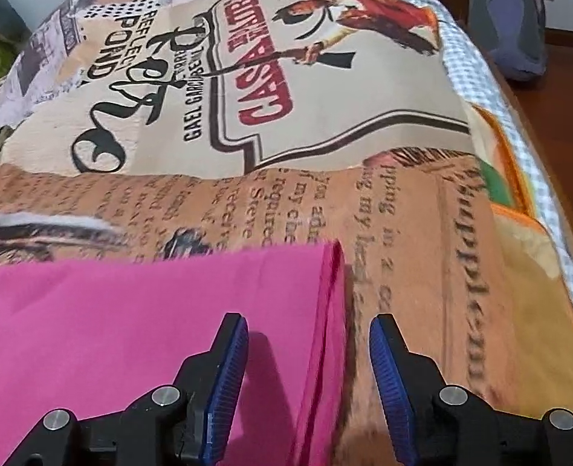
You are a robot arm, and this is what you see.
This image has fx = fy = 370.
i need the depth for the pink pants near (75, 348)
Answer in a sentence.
Measured from the camera, the pink pants near (75, 348) are 14.2 cm away.
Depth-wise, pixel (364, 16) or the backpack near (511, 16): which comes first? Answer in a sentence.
When pixel (364, 16) and the backpack near (511, 16) are compared by distance to the camera, the closer is pixel (364, 16).
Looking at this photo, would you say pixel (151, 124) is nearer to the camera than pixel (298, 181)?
no
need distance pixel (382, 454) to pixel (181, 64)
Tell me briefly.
distance from pixel (382, 454) to pixel (181, 64) is roughly 34.1 cm
